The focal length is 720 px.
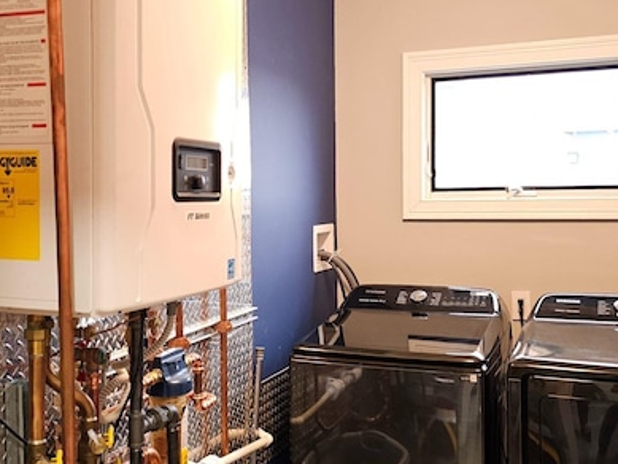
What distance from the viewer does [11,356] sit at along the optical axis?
1249 mm

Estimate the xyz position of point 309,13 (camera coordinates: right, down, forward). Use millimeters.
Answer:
(0, -774, 2530)

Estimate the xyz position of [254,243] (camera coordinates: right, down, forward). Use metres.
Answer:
(-0.16, 0.04, 2.13)

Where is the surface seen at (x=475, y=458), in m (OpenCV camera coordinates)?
(0.45, 0.61, 1.93)

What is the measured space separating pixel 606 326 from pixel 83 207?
172 centimetres

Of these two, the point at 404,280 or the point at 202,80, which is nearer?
the point at 202,80

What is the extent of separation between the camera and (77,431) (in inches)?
46.7

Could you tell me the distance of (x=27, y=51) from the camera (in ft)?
3.29

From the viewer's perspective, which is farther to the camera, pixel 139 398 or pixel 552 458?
pixel 552 458

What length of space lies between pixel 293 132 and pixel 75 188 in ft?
4.81

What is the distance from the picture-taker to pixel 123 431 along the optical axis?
147cm

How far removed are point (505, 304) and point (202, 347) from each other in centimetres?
129

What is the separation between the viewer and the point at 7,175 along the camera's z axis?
1.02 m

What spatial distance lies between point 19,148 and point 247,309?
42.4 inches

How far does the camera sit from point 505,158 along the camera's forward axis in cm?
271

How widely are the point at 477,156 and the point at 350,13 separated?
0.74 metres

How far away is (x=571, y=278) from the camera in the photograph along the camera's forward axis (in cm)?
254

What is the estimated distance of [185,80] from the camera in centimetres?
111

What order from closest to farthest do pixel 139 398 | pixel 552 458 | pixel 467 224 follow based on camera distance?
pixel 139 398 → pixel 552 458 → pixel 467 224

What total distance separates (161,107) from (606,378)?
52.1 inches

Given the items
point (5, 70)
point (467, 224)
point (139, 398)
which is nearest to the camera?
point (5, 70)

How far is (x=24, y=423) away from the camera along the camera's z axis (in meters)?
1.24

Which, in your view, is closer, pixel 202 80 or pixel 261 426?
pixel 202 80
